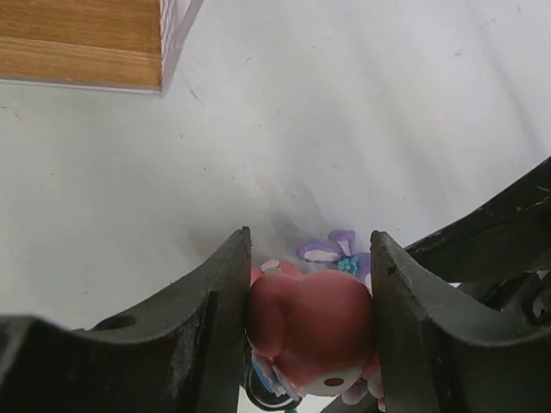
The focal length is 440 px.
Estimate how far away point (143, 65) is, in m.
0.248
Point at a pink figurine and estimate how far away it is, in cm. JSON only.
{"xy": [310, 321], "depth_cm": 12.1}
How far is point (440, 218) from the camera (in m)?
0.351
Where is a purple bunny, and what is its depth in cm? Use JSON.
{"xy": [337, 253], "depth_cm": 28.1}
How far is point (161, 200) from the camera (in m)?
0.257
